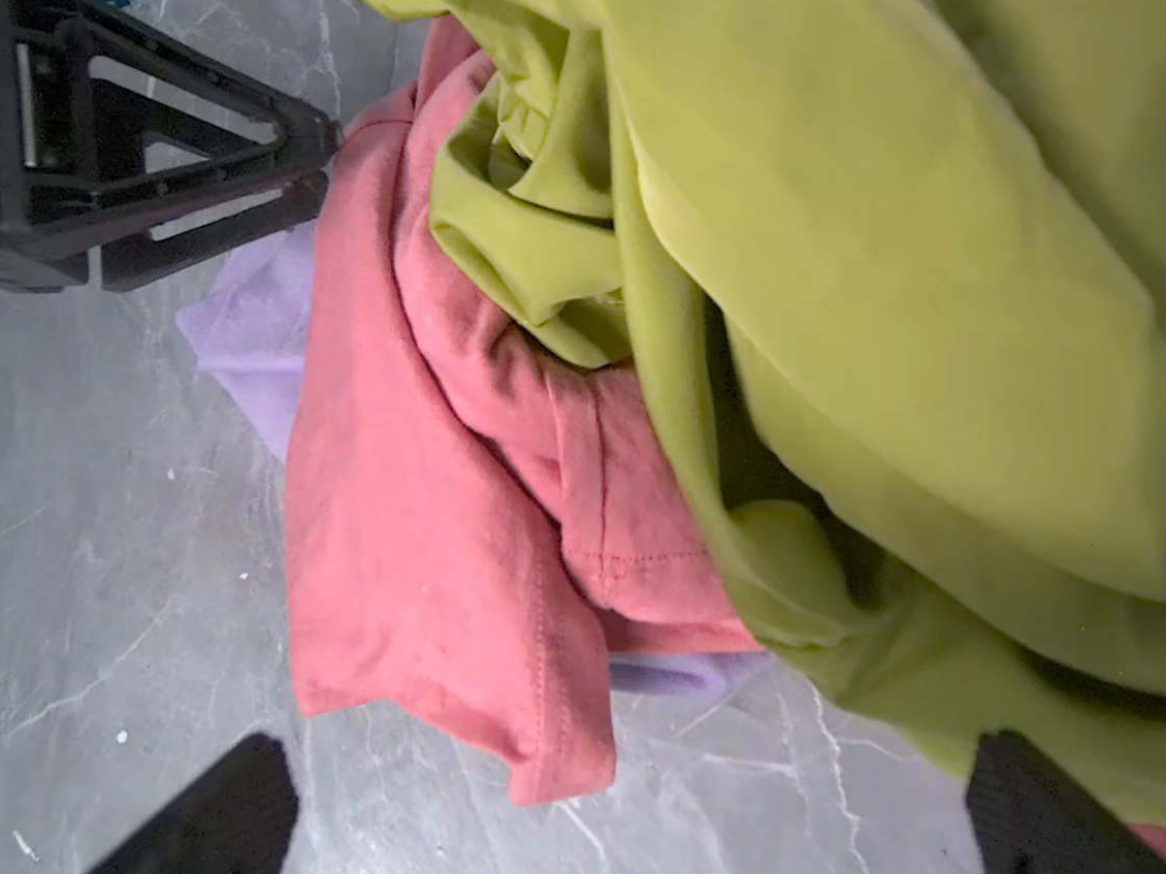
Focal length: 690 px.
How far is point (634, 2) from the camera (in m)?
0.10
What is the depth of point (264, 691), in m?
0.28
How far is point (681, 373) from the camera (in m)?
0.13
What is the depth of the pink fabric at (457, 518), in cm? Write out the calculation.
Actual size: about 17.7 cm
Edges: (321, 217), (582, 793)
Size in the image = sqrt((582 - 321)^2 + (793 - 217)^2) = 632 px
Depth = focal length * actual size / size in the image = 690 * 17.7 / 632 = 19.3 cm
